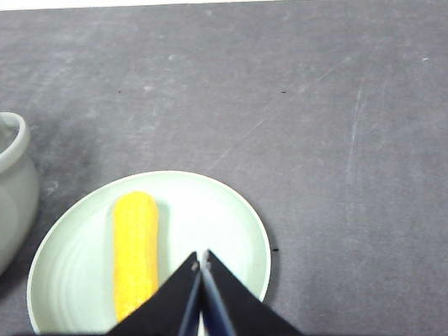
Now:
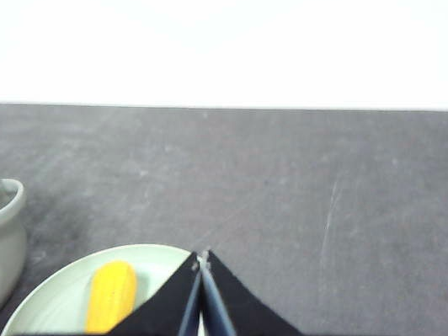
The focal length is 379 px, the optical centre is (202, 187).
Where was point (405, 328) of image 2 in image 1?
[436, 244]
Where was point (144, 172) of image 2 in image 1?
[149, 86]
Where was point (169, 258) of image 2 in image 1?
[188, 183]
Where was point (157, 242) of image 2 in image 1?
[173, 165]
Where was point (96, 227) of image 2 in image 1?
[106, 153]
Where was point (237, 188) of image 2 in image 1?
[253, 100]
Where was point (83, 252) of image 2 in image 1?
[98, 180]
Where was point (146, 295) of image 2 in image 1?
[169, 224]
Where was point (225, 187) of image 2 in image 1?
[239, 99]
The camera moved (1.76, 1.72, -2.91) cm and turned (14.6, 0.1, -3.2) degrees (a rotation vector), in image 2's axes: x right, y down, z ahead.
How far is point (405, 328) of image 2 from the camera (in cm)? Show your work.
Match in image 1: (436, 244)
Lens distortion: small
Corrected for the turn = (436, 244) rotated by (-14.6, -0.1, 3.2) degrees = (447, 363)
Shift in x = 447 − 405 = 42 px
Pixels from centre = 447 − 202 = 245 px
Depth = (focal length × move right − pixels from centre × move ahead) ÷ shift = (379 × 1.76 − 245 × (-2.91)) ÷ 42 = (667.04 − (-712.95)) ÷ 42 = 1379.99 ÷ 42 = 32.9 cm
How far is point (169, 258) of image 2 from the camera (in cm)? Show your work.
Match in image 1: (188, 183)
Lens distortion: small
Corrected for the turn = (188, 183) rotated by (-14.6, -0.1, 3.2) degrees = (184, 281)
Shift in y = 281 − 258 = 23 px
Pixels from centre = 281 − 187 = 94 px
Depth = (focal length × move down − pixels from centre × move ahead) ÷ shift = (379 × 1.72 − 94 × (-2.91)) ÷ 23 = (651.88 − (-273.54)) ÷ 23 = 925.42 ÷ 23 = 40.2 cm
